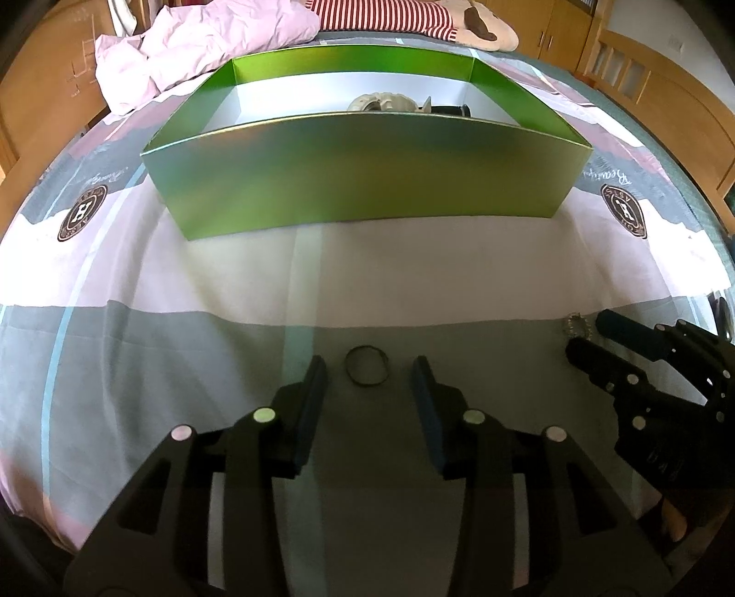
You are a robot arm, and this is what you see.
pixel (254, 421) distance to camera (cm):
7.3
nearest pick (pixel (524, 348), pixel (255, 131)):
pixel (255, 131)
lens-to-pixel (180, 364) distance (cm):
11.6
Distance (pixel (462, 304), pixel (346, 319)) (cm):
6.1
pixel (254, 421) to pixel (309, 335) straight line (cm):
6.1
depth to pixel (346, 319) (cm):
13.6
